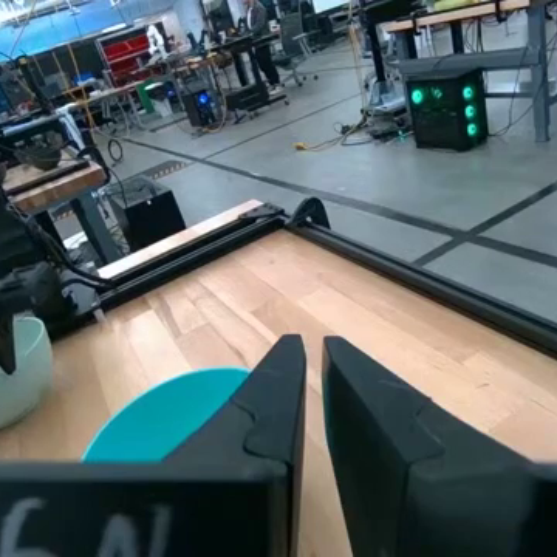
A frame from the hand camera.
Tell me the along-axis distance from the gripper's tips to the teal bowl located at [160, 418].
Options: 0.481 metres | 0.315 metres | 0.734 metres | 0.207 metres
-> 0.207 metres
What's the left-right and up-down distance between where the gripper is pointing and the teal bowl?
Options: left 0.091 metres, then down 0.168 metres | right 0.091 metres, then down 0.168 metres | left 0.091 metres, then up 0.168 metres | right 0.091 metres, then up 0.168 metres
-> left 0.091 metres, then down 0.168 metres
